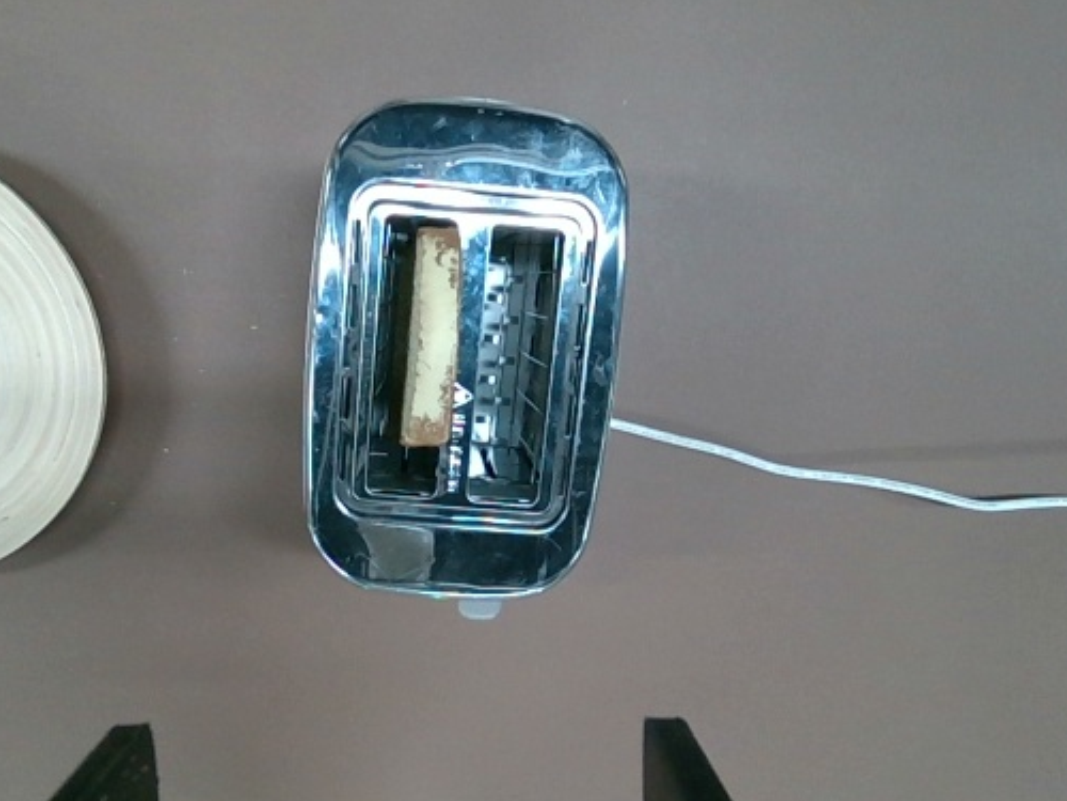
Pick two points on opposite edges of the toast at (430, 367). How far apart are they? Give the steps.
Real size ≈ 10.4 cm
Endpoints: (425, 446), (441, 227)
Apparent size = √((441 - 425)² + (446 - 227)²) = 220 px
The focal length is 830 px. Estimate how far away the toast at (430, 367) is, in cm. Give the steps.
Distance from the camera = focal length · real size / apparent size = 830 · 10.4 / 220 = 39.2 cm
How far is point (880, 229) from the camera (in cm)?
58.4
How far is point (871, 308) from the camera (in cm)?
59.4
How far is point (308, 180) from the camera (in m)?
0.564
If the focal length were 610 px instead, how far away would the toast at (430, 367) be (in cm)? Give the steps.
Distance from the camera = focal length · real size / apparent size = 610 · 10.4 / 220 = 28.8 cm
